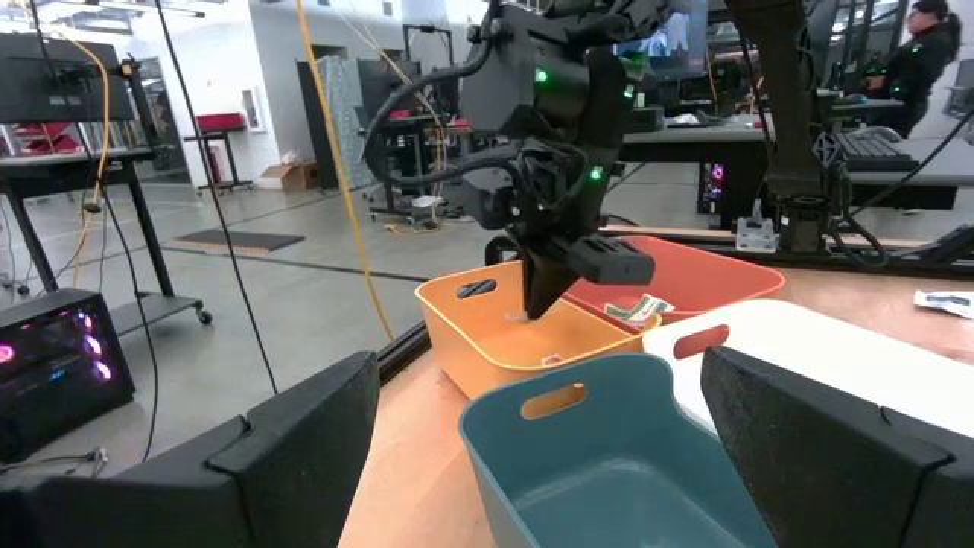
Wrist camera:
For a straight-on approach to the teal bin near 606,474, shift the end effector 3 inches to the right and 7 inches down.
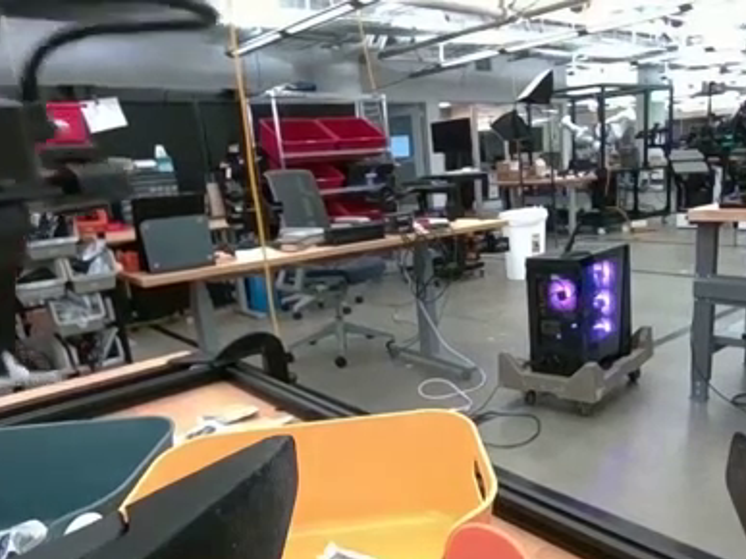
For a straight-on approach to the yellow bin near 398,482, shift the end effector 2 inches to the left and 8 inches down.
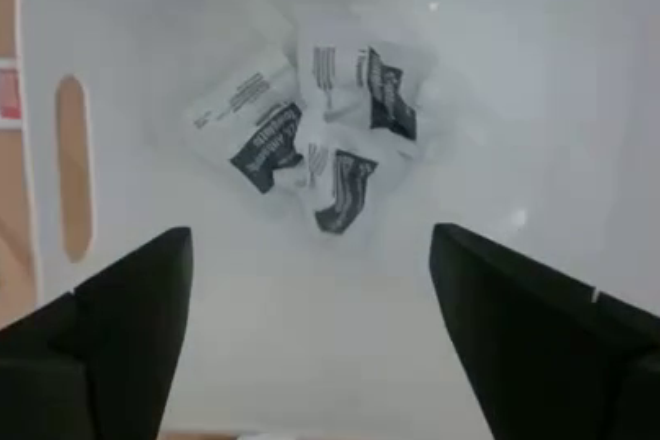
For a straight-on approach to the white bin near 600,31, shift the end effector 4 inches to the right and 1 inch up.
